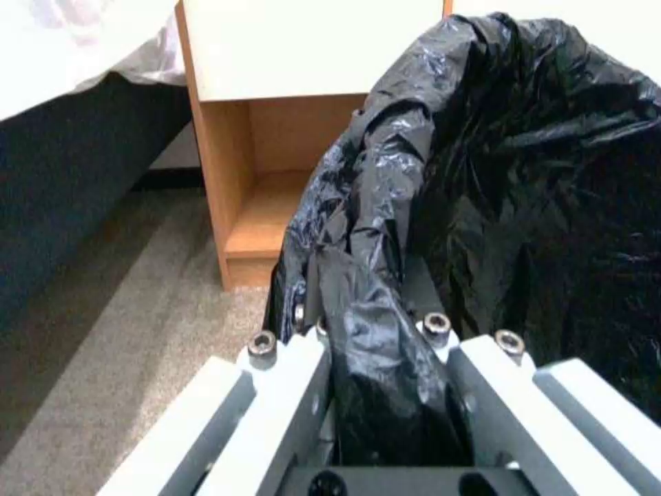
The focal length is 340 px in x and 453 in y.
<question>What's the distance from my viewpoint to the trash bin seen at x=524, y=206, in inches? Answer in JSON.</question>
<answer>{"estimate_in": 7.3}</answer>
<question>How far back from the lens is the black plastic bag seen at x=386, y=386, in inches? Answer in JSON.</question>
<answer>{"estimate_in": 3.2}</answer>
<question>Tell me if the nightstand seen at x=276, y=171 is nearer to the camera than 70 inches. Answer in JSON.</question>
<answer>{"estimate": true}</answer>
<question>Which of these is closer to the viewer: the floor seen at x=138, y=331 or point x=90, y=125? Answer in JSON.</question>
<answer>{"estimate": "point x=90, y=125"}</answer>
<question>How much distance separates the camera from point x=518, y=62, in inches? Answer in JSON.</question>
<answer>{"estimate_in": 6.0}</answer>
